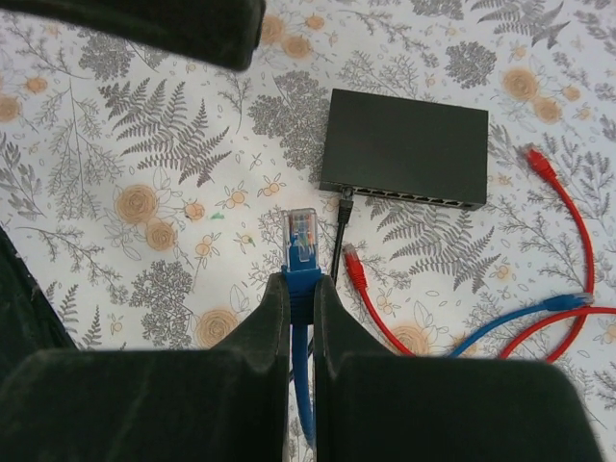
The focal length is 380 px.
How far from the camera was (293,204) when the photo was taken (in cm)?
37.3

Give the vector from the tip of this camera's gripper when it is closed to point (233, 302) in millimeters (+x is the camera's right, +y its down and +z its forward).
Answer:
(-68, 43, 201)

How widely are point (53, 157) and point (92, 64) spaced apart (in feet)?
0.364

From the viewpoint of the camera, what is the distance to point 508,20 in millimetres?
435

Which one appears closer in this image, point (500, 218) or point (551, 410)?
point (551, 410)

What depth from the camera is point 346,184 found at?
355 mm

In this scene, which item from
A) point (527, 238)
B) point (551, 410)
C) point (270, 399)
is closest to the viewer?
point (551, 410)

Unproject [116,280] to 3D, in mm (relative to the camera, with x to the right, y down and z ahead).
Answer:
(-178, 42, 350)

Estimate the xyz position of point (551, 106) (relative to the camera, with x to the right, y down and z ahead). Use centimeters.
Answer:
(26.8, -14.2, 41.1)

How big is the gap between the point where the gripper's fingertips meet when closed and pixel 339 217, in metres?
0.217

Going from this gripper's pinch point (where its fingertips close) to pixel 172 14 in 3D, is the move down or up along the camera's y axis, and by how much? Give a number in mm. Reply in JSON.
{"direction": "up", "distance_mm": 55}

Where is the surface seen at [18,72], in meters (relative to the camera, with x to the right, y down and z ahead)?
(-0.305, -0.171, 0.394)

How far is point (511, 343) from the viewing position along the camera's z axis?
0.342m

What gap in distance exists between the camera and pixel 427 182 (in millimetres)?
358

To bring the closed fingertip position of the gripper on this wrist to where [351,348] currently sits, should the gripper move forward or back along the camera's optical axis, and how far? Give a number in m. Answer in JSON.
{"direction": "back", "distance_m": 0.070}

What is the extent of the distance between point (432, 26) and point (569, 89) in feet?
0.549

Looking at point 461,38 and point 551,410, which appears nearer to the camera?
point 551,410

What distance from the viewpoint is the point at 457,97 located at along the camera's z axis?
0.408 meters

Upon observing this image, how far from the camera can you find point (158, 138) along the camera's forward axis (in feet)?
1.257

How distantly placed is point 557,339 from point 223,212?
1.118 feet

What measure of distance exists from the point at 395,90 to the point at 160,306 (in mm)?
325

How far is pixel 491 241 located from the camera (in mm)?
373

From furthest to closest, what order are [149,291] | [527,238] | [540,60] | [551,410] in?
[540,60]
[527,238]
[149,291]
[551,410]

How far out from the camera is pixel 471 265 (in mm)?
367

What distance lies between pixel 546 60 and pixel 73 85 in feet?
1.704

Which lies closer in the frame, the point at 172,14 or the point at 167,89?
the point at 172,14

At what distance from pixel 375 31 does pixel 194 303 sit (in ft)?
1.156
